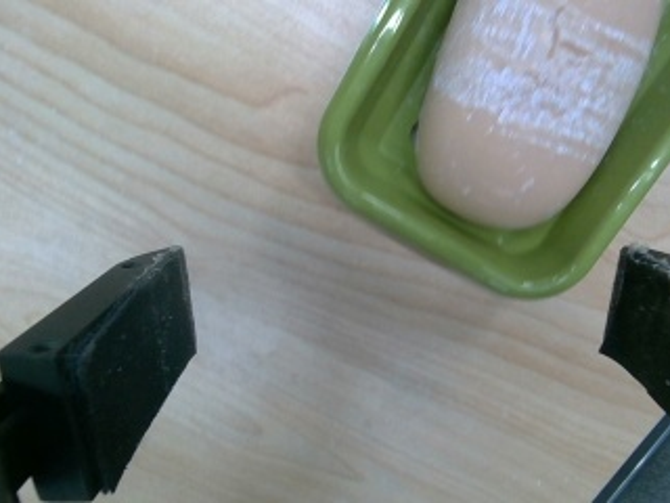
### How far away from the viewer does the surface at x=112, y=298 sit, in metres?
0.063 metres

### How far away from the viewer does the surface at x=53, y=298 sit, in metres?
0.190 metres

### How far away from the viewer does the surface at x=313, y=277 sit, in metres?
0.178 metres

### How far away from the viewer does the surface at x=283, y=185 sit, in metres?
0.167 metres

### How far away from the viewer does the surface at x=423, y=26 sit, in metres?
0.126 metres

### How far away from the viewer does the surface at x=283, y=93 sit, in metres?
0.158 metres

